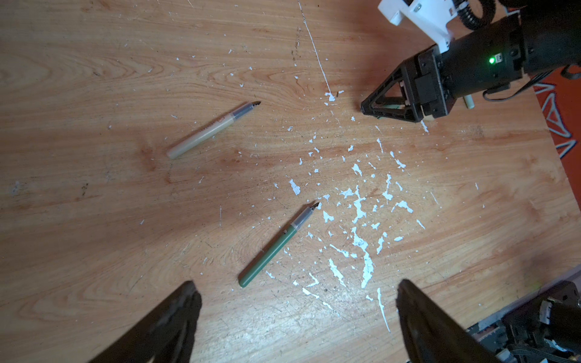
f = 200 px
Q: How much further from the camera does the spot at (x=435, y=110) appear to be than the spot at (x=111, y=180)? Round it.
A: 3 centimeters
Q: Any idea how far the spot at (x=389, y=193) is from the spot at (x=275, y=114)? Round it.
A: 20 centimeters
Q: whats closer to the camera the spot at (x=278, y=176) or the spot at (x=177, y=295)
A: the spot at (x=177, y=295)
